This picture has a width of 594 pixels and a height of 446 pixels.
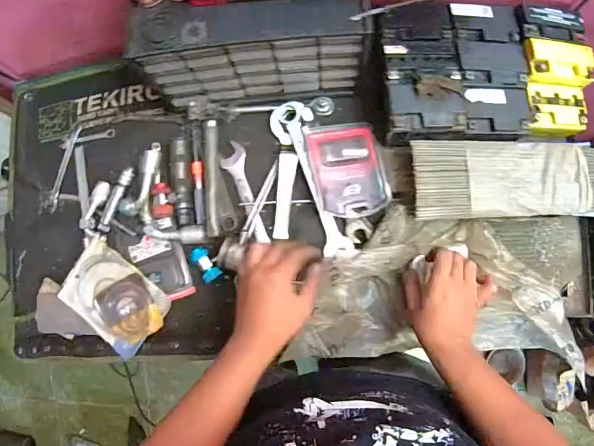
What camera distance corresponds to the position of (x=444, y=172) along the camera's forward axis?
0.610 m

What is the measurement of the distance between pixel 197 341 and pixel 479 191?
0.469 meters

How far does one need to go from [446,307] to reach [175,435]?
0.351m

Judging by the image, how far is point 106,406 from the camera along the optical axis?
1.402 meters

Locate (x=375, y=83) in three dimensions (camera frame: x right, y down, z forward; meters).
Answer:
(0.109, -0.198, 0.610)

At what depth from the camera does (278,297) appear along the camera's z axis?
516 mm

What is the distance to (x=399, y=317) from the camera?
65.1cm

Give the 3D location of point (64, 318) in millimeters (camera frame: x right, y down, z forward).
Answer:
(-386, 147, 664)

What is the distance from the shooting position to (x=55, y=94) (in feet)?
2.367

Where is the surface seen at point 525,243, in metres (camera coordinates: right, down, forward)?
(0.368, 0.024, 0.662)

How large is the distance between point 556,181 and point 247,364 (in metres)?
0.514

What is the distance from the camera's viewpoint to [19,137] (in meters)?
0.717

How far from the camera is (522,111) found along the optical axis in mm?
611

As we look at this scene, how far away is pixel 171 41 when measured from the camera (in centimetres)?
51.4

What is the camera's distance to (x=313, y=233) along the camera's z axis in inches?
26.63
